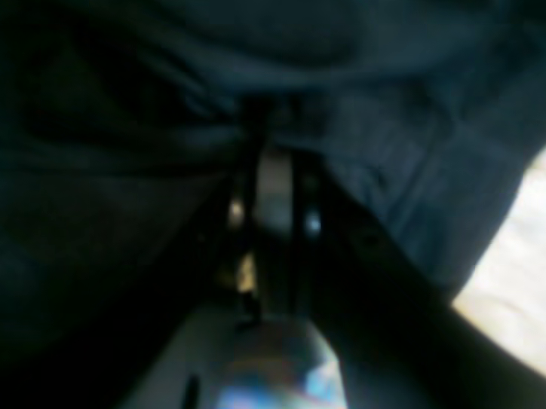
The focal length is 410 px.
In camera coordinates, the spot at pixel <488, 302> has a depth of 11.1 centimeters.
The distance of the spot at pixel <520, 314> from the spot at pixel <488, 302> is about 1.1 centimeters.
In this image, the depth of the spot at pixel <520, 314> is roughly 11.2 centimeters.
